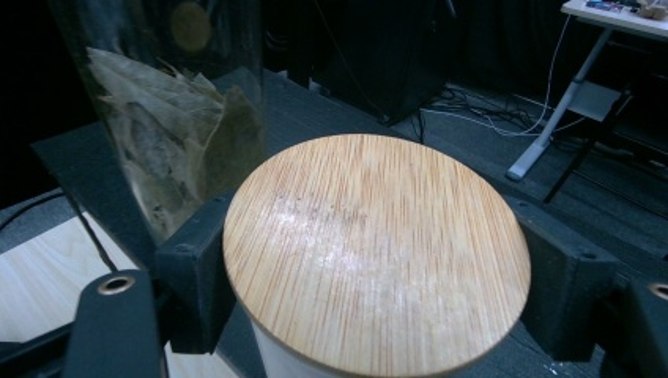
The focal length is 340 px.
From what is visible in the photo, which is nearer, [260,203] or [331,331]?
[331,331]

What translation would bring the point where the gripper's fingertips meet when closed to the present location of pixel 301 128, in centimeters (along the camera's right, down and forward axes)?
(-3.3, -5.3, 15.4)

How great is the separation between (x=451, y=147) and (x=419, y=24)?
2.094ft

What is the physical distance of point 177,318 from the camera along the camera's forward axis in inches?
2.71

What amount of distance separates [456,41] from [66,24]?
2.098 m

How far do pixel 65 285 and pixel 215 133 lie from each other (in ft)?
1.275

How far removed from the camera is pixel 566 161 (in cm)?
175.3

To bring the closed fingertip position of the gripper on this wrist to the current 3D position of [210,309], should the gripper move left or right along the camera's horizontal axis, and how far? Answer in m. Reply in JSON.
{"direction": "left", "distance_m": 0.035}

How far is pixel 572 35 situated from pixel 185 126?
2.026 meters

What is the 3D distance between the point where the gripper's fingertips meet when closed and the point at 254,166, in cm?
6.7

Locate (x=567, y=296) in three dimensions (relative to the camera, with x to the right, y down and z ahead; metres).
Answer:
(0.046, 0.021, 0.066)

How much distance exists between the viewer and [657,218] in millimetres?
1493

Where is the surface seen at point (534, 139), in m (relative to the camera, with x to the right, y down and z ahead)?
(1.117, -0.273, 1.888)

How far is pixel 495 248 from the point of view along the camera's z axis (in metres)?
0.074

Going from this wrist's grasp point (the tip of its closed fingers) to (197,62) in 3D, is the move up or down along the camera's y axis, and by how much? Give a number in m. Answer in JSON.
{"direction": "up", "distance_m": 0.048}

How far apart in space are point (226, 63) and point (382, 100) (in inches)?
66.63

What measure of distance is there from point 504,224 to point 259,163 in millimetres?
113

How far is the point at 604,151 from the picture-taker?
5.989 feet

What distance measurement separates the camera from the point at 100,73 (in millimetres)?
114

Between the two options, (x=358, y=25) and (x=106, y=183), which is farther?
(x=358, y=25)

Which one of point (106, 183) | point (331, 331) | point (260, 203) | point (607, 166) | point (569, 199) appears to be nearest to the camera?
point (331, 331)

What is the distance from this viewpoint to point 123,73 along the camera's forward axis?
111 millimetres

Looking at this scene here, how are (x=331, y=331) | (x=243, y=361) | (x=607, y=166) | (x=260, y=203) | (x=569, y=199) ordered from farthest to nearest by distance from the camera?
(x=607, y=166)
(x=569, y=199)
(x=243, y=361)
(x=260, y=203)
(x=331, y=331)

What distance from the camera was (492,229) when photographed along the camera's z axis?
0.078 meters

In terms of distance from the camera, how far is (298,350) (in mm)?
56

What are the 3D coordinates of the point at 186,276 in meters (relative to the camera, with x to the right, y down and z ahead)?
(-0.028, 0.017, 0.066)
